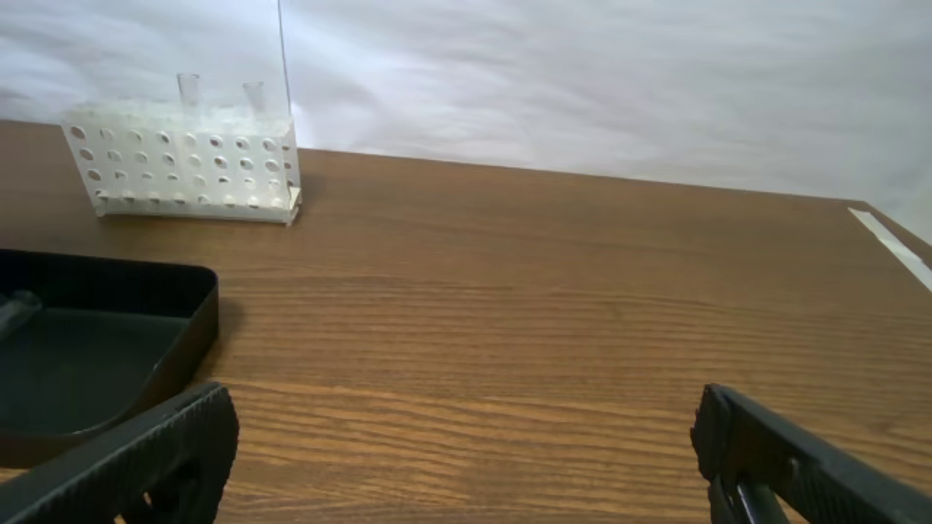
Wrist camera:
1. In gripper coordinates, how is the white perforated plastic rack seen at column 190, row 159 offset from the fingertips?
25.2 centimetres left / 4.3 centimetres down / 34.2 centimetres forward
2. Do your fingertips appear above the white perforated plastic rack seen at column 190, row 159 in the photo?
Nope
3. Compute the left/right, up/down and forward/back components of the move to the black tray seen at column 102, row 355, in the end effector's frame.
23.8 centimetres left / 12.3 centimetres down / 16.5 centimetres forward
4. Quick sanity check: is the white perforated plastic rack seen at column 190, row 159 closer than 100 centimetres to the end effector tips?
Yep
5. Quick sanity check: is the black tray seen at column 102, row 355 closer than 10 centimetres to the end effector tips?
Nope
